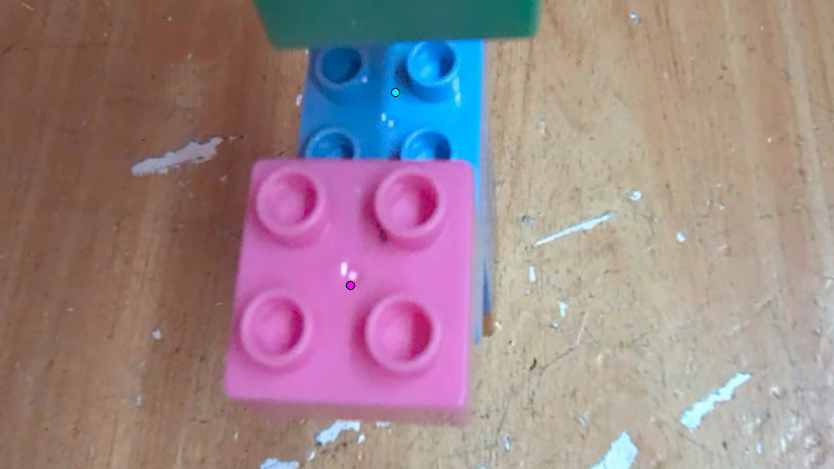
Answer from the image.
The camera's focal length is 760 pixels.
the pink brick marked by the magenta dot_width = 3 centimeters
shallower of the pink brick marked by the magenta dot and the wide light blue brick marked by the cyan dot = the pink brick
